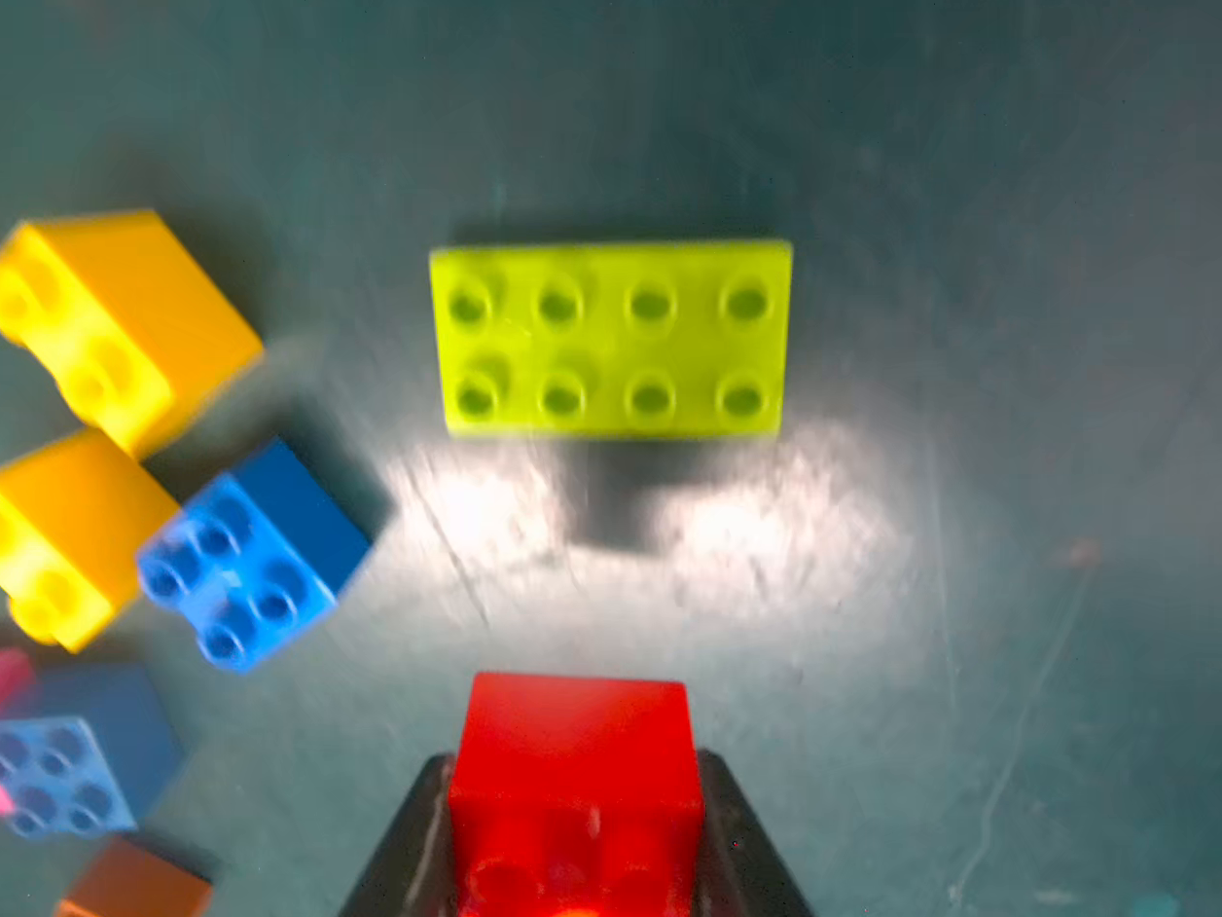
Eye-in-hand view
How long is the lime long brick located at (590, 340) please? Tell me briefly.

Probably 2.4 inches.

